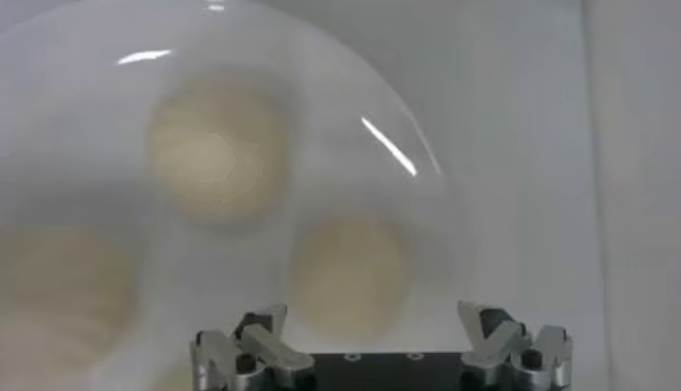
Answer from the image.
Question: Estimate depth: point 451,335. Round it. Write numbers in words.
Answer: Twelve inches.

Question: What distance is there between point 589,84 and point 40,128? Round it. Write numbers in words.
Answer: Seventeen inches.

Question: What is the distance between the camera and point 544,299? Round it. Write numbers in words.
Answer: Fourteen inches.

